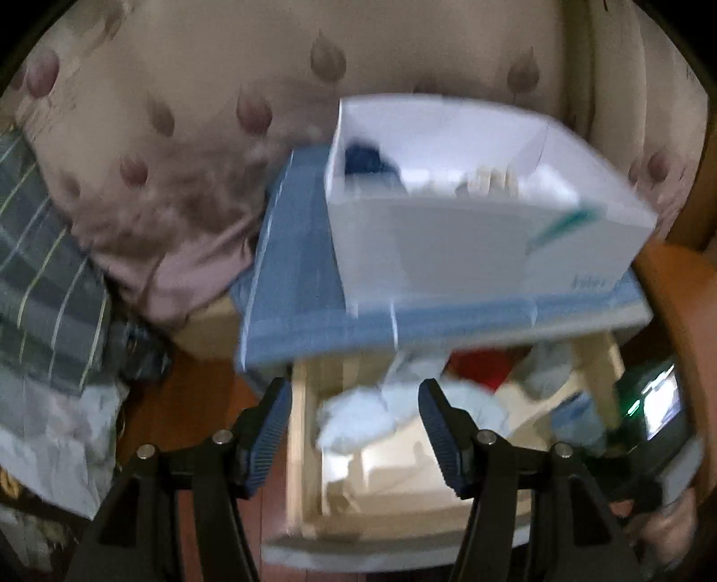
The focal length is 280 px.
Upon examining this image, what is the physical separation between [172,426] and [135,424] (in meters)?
0.187

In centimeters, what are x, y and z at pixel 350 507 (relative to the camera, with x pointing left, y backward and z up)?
(0.4, -26.3, -23.6)

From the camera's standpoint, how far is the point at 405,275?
0.203 meters

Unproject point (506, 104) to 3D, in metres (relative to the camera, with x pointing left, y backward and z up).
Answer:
(-0.250, -0.307, 0.334)

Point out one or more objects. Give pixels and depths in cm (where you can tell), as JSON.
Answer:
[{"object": "white box", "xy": [447, 246], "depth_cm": 17.6}, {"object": "white roll", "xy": [358, 417], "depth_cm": 27.6}, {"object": "lit screen", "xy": [658, 402]}, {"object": "red roll", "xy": [479, 367], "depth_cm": 31.4}]

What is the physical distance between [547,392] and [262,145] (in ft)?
1.995

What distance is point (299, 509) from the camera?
20.3cm

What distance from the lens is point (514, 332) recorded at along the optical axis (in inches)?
8.42

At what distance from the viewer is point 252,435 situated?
76 millimetres

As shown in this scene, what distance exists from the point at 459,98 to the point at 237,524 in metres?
0.503

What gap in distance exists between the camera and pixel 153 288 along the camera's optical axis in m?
0.556

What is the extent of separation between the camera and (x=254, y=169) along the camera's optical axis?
1.522ft

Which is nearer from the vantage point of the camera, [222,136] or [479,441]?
[479,441]

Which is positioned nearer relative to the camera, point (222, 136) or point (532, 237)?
point (532, 237)

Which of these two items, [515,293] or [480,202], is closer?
[480,202]

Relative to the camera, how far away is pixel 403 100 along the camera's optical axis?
0.267 meters

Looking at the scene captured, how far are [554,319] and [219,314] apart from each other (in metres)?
0.584

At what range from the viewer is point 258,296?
0.838 ft
